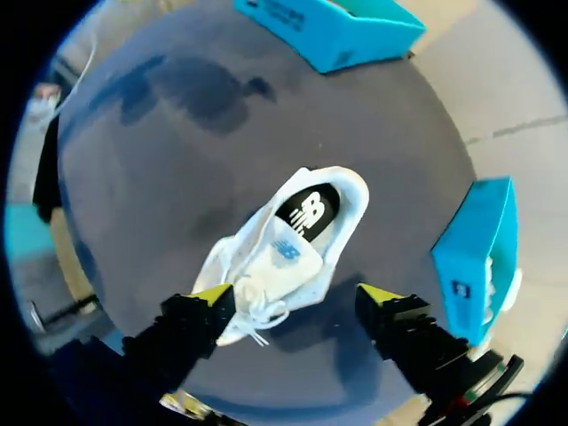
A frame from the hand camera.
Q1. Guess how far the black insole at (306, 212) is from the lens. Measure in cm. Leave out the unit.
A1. 22.3

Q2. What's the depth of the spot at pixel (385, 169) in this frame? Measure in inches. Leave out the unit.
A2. 11.3

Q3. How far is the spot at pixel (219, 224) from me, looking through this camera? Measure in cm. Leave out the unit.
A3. 24.5

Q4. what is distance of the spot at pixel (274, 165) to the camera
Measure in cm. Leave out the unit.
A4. 25.6

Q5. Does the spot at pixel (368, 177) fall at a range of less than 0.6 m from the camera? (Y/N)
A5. Y

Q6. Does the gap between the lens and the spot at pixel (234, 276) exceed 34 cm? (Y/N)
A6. N

